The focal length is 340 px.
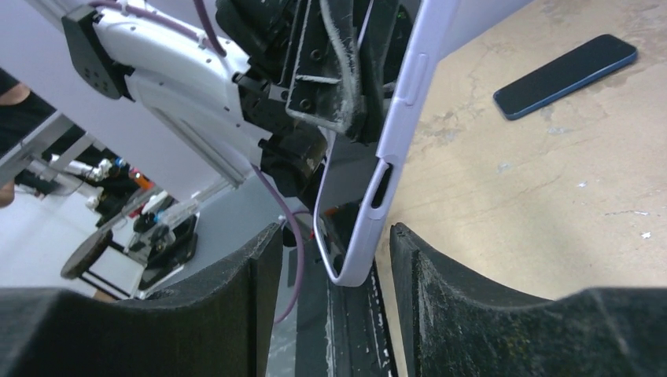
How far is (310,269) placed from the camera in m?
0.46

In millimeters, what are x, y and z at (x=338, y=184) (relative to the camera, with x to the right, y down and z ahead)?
(-1, -5, 184)

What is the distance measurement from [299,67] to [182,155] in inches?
33.53

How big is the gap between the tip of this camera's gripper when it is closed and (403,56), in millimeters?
102

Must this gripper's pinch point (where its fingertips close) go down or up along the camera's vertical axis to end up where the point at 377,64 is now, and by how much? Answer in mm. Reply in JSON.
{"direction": "up", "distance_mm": 79}

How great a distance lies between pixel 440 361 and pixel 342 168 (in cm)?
12.2

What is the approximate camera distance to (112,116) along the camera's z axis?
0.84m

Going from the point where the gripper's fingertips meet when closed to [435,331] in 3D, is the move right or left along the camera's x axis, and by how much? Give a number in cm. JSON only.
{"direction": "right", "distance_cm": 2.4}

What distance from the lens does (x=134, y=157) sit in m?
0.96

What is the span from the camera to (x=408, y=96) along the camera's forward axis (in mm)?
117

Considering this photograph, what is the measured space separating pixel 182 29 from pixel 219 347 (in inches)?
15.17

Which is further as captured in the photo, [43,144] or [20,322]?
[43,144]

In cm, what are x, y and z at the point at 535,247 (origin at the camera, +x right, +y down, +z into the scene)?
(17.7, 4.9, 30.8)

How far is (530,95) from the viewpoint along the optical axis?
42.9 cm

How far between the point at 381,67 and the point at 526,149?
291 millimetres

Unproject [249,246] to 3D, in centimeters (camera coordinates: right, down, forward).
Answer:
(-3.0, 1.7, 11.3)

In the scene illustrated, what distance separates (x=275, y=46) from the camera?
0.948ft

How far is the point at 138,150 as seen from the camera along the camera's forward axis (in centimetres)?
93.5

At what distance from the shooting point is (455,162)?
0.44 m

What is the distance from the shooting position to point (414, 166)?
48.6 cm

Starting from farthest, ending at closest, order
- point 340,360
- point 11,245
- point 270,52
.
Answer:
point 11,245
point 340,360
point 270,52

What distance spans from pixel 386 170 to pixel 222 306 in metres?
0.08

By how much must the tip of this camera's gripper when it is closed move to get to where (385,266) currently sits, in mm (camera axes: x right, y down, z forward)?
(54, 69, 249)

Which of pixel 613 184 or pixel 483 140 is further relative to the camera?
pixel 483 140

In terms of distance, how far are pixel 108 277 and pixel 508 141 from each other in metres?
2.78

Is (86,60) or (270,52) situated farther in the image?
(86,60)

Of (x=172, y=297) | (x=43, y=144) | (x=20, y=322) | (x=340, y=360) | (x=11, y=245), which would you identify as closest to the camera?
(x=20, y=322)
